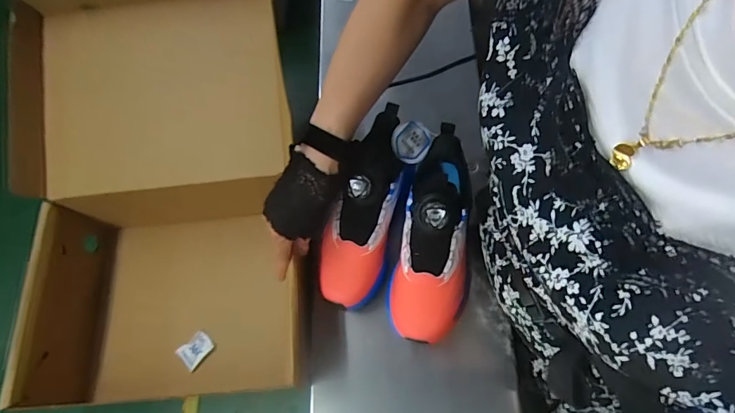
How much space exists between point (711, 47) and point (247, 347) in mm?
552

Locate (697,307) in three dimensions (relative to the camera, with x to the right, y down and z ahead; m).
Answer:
(0.152, 0.046, 0.198)

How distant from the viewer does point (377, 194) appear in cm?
47.3

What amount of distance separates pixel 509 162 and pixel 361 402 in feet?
1.174

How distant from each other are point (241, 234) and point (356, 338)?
8.28 inches

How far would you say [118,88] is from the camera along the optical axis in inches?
21.86

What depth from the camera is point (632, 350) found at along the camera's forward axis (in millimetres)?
224

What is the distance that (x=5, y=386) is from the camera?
44.7 cm

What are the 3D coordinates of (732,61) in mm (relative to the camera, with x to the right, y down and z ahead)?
(127, -50, 150)

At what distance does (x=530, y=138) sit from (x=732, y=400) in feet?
0.528

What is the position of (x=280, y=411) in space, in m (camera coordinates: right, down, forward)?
(-0.105, 0.249, 0.523)

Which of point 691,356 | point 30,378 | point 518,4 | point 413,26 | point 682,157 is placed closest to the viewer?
point 682,157

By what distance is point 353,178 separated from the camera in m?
0.458

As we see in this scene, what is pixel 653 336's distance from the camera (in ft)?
0.705

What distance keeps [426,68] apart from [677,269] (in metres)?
0.334

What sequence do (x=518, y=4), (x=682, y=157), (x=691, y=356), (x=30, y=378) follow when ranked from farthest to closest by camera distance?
(x=30, y=378), (x=518, y=4), (x=691, y=356), (x=682, y=157)

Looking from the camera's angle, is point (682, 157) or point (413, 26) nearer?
point (682, 157)

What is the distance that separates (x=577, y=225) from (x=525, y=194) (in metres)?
0.038

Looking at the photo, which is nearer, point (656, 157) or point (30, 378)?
point (656, 157)

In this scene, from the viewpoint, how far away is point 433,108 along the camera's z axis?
534 mm

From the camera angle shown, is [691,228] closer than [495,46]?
Yes

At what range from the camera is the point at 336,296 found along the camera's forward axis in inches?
19.19

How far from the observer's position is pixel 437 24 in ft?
1.346
